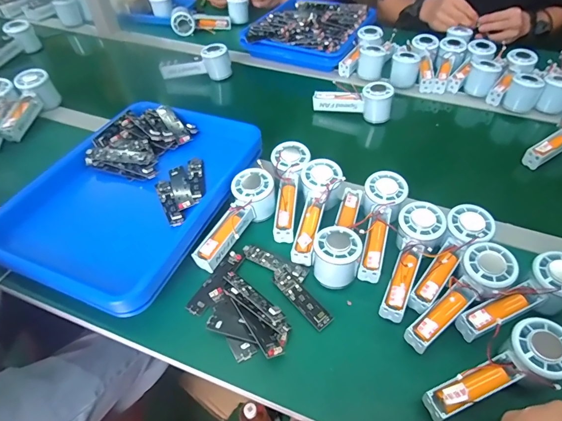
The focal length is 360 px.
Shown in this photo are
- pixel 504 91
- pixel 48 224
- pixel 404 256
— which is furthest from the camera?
pixel 504 91

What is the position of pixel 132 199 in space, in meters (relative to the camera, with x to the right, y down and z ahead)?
(-0.210, -0.015, 0.530)

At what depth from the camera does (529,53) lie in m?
0.709

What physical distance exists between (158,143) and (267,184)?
209 millimetres

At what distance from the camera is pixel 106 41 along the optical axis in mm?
1007

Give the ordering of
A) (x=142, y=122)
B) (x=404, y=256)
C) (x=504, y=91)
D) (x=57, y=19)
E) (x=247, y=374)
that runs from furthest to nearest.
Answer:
1. (x=57, y=19)
2. (x=504, y=91)
3. (x=142, y=122)
4. (x=404, y=256)
5. (x=247, y=374)

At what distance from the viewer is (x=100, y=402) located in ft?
1.847

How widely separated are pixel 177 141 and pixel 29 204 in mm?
217

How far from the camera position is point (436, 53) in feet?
2.511

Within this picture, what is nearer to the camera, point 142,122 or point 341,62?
point 142,122

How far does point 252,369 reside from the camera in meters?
0.393

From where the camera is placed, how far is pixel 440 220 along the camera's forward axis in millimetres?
440

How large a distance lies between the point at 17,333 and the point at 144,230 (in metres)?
0.415

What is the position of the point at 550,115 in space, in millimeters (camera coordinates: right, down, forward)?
(532, -188, 675)

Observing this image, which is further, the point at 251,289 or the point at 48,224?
the point at 48,224

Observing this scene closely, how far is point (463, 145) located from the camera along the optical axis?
80.1 cm

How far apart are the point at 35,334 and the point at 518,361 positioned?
800 mm

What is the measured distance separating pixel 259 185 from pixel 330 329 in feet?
0.695

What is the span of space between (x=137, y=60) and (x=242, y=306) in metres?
0.880

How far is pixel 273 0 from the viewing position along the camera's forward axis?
1.023m

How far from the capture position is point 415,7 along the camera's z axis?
891 millimetres

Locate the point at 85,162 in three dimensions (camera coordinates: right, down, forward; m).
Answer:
(-0.296, -0.073, 0.570)
